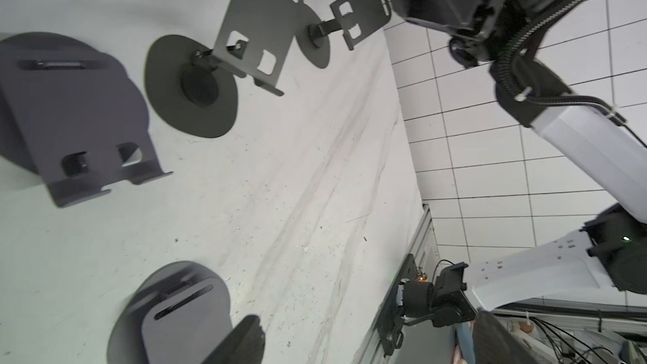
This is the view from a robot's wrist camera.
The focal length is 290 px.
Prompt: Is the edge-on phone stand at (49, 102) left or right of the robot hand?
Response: Should be left.

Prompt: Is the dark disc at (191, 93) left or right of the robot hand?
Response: Should be left.

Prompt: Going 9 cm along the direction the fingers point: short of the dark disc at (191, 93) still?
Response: yes

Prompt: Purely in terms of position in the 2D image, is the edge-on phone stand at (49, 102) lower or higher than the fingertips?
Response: In the 2D image, the edge-on phone stand at (49, 102) appears higher than the fingertips.

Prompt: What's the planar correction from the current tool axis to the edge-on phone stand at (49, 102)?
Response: It's 0.172 m left and 0.044 m up.

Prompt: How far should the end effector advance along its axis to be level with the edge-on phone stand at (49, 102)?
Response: Something like 0.095 m.

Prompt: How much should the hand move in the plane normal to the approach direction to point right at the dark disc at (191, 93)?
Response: Move the gripper 0.143 m left and 0.027 m up.

